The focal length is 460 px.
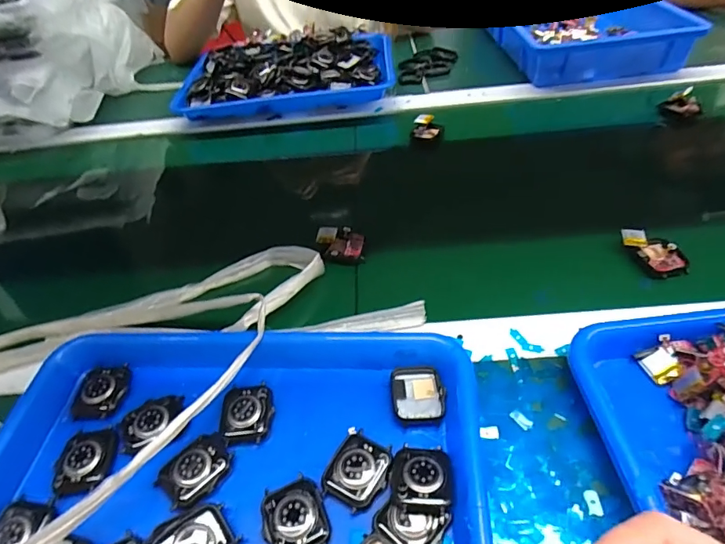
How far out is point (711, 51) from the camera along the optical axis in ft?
2.363

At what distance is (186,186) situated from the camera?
85.87 inches

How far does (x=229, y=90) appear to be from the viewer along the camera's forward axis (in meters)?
0.654

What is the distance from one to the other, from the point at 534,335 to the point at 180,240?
7.045ft

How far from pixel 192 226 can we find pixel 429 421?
2.159 m

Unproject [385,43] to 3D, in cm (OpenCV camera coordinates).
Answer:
(3.7, -37.7, 75.5)

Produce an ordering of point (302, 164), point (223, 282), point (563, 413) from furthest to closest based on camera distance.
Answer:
point (302, 164), point (223, 282), point (563, 413)

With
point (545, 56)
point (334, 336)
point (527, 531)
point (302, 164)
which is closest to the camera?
point (527, 531)

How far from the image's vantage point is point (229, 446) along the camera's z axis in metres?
0.323

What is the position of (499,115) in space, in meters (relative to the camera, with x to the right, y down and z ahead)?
(0.201, -0.230, 0.671)

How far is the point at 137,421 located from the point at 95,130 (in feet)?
1.772

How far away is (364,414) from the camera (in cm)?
33.8

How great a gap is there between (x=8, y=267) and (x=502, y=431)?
95.8 cm

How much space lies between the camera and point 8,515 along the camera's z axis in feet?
0.984

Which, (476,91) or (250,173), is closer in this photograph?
(476,91)

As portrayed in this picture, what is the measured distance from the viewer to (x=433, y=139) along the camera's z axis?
60.9 cm

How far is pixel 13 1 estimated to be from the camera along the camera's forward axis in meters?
0.599

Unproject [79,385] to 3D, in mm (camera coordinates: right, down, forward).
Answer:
(-228, 91, 369)

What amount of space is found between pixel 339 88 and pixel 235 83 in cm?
15.0

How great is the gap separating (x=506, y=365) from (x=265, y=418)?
18.8 cm

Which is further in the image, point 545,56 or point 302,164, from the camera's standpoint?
point 302,164

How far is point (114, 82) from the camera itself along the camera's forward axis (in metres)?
0.763
